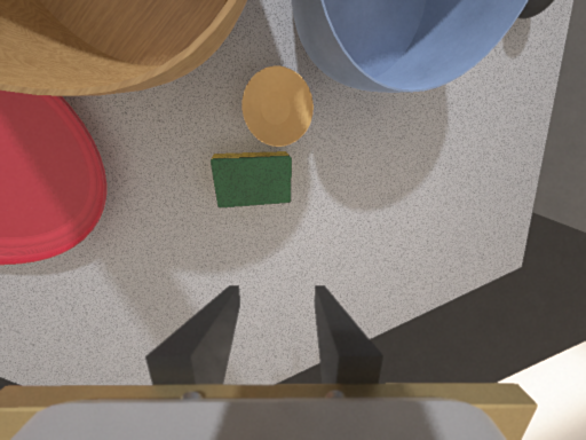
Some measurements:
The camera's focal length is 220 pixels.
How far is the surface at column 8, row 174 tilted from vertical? About 90 degrees.
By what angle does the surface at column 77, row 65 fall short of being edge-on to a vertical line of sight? About 13 degrees.
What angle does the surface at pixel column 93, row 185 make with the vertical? About 70 degrees.
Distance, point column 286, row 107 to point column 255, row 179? About 0.103 m.
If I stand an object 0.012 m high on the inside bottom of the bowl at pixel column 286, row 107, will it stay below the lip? Yes.
